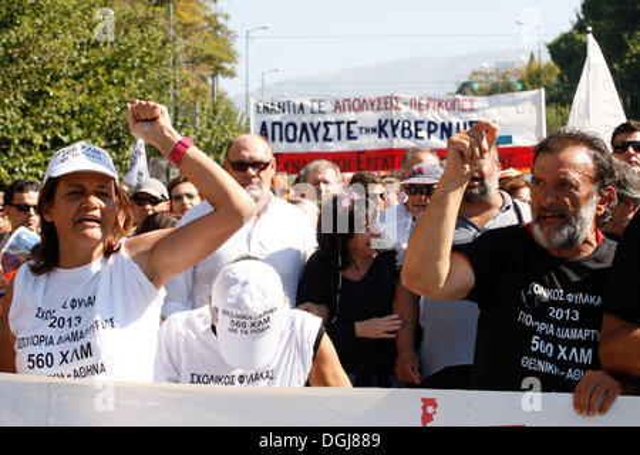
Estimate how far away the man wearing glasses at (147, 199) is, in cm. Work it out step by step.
Opposite edges: (140, 179), (140, 226)
Actual size ≈ 32.7 cm
Apparent size = 226 − 179 = 47 px
Focal length ≈ 830 px
Distance = focal length × actual size / apparent size = 830 × 32.7 / 47 = 577.5 cm
